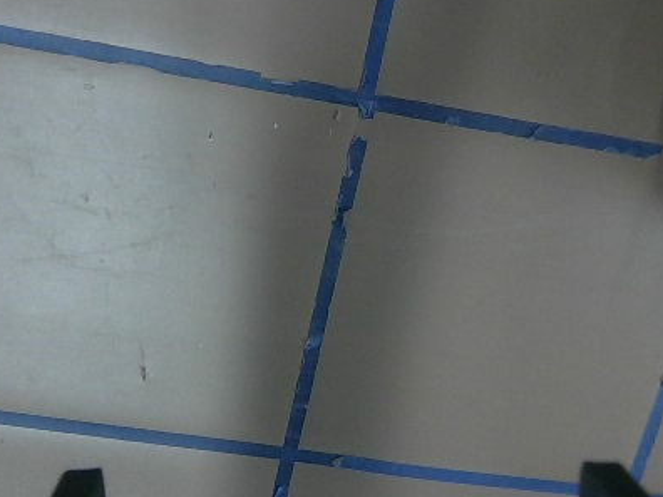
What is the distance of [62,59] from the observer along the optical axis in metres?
0.414

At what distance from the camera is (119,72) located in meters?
0.421

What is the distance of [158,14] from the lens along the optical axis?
0.413m

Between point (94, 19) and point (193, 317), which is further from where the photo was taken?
point (193, 317)

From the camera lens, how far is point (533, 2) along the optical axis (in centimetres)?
43.9

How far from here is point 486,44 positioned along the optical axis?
0.443m

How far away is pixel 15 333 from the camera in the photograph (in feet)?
1.521

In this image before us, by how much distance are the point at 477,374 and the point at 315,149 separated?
184 mm

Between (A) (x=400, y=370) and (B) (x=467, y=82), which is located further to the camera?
(A) (x=400, y=370)

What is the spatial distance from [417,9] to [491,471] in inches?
12.15

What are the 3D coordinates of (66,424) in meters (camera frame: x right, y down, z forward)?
(-0.168, 0.111, 0.488)

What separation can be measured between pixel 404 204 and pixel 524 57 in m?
0.109

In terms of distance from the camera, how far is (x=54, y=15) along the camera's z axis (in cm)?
40.6

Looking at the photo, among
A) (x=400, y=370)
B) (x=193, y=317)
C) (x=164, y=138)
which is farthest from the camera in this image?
(x=400, y=370)

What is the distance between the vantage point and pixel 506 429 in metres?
0.530

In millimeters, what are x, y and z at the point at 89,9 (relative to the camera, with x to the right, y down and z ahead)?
(-131, -130, 407)

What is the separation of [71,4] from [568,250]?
0.328 metres

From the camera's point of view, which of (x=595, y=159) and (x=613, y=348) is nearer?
(x=595, y=159)

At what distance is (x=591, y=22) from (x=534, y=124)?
65mm

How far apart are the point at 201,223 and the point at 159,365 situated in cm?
9.7

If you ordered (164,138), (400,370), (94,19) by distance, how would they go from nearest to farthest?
(94,19) < (164,138) < (400,370)

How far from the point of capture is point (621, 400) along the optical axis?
53.4 centimetres

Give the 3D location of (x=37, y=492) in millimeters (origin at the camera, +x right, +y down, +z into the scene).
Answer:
(-191, 159, 502)
